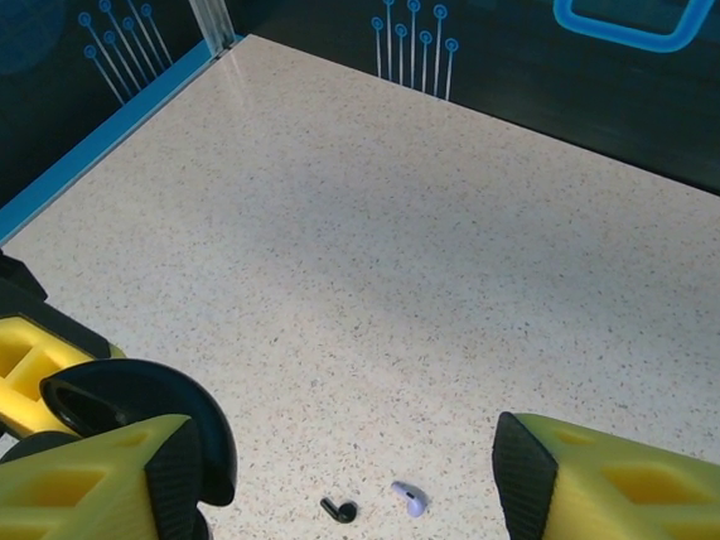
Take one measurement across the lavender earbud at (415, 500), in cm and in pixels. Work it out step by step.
Actual span ≈ 2.8 cm
Endpoints: (404, 482), (422, 512)
Span in pixels = √((422 - 404)² + (512 - 482)²) = 35 px
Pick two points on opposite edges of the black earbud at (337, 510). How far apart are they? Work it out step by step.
Actual span ≈ 2.8 cm
Endpoints: (323, 508), (355, 513)
Span in pixels = √((355 - 323)² + (513 - 508)²) = 32 px
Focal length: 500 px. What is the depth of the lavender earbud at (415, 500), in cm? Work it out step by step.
Depth = focal length × actual span / span in pixels = 500 × 2.8 / 35 = 40.0 cm
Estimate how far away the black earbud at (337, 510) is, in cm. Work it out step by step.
Depth = focal length × actual span / span in pixels = 500 × 2.8 / 32 = 43.8 cm
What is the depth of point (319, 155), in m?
0.66
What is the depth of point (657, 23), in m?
0.47
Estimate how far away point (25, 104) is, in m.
0.67
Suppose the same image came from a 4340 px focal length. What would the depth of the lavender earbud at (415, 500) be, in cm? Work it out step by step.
Depth = focal length × actual span / span in pixels = 4340 × 2.8 / 35 = 347.2 cm
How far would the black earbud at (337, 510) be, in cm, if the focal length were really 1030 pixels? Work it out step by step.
Depth = focal length × actual span / span in pixels = 1030 × 2.8 / 32 = 90.1 cm
